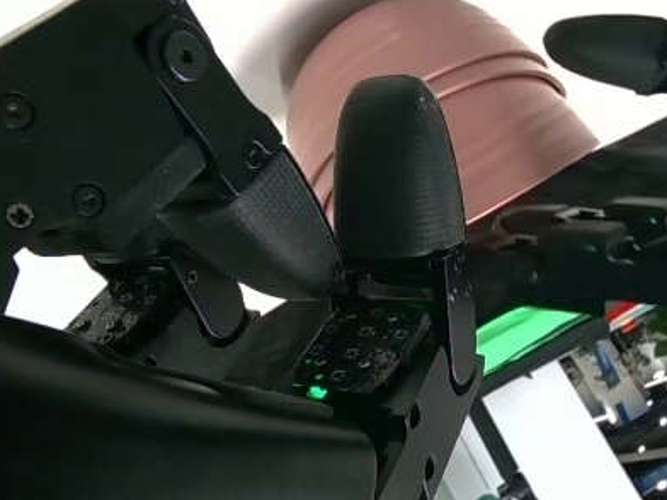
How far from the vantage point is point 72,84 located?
0.259 feet

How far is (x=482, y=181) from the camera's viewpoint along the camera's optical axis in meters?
0.242

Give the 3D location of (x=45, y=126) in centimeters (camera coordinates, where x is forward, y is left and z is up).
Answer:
(7.7, 3.2, 1.4)

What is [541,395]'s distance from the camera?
1973 mm

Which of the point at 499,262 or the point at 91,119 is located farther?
the point at 499,262

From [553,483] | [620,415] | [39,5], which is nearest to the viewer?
[39,5]

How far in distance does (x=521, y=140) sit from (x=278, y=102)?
122mm

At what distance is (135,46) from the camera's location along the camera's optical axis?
85 millimetres

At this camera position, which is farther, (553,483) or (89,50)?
(553,483)

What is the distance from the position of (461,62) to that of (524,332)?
2.456ft

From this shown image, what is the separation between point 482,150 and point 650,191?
2.550 ft

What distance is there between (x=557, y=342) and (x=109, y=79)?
127.1 centimetres

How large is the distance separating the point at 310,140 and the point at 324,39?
0.143 ft

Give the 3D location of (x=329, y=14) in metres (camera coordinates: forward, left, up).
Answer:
(0.276, 0.001, 0.096)

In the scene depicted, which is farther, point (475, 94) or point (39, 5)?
point (475, 94)

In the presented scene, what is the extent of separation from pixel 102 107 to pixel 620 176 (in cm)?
93.7

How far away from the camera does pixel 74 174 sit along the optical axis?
0.259ft

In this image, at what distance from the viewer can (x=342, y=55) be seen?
0.265 m

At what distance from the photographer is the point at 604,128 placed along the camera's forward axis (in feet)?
2.010

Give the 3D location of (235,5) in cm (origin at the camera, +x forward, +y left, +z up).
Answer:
(24.6, 3.5, 8.8)

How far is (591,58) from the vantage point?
0.236m

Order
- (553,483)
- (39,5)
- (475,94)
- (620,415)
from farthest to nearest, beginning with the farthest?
(620,415)
(553,483)
(475,94)
(39,5)

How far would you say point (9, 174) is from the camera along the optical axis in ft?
0.243
